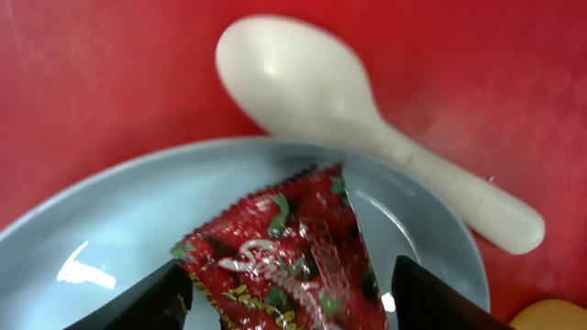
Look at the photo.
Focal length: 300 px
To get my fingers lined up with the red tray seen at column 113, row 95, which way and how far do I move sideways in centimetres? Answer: left 5.0
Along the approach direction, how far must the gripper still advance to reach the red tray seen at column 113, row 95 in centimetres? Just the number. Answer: 1.3
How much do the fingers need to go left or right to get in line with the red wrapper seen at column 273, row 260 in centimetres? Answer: left 0.5
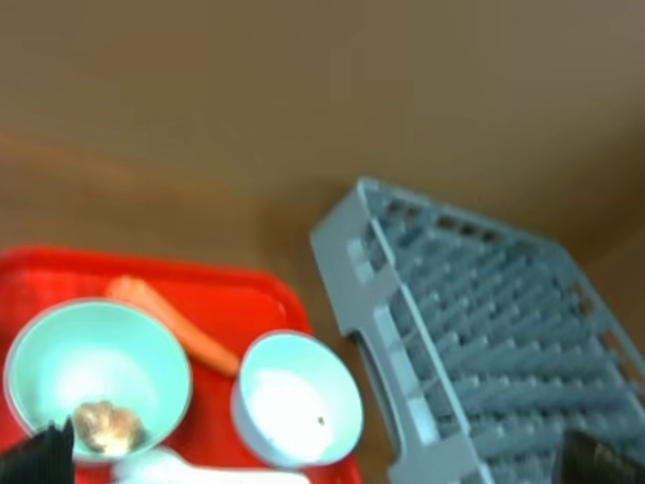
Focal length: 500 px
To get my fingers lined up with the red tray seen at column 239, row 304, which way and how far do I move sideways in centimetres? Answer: left 7.9
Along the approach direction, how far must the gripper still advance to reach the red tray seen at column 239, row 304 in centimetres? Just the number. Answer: 37.4
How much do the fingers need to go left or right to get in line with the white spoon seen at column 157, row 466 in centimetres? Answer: left 11.5
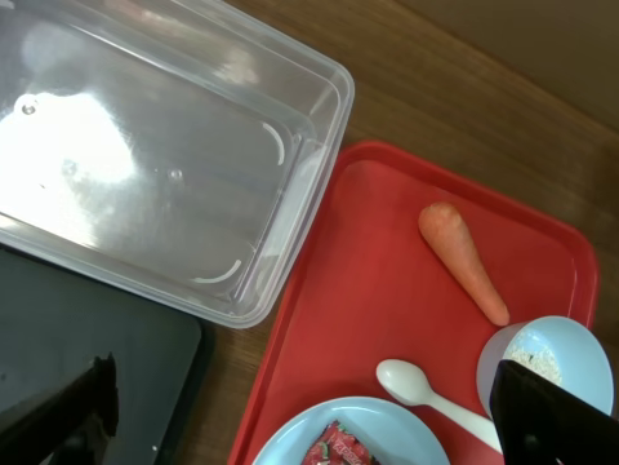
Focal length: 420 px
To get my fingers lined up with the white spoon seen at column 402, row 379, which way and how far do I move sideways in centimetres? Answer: right 8.1
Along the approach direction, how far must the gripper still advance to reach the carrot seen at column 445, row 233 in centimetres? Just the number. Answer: 25.4
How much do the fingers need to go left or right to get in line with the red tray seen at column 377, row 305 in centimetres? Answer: right 6.1
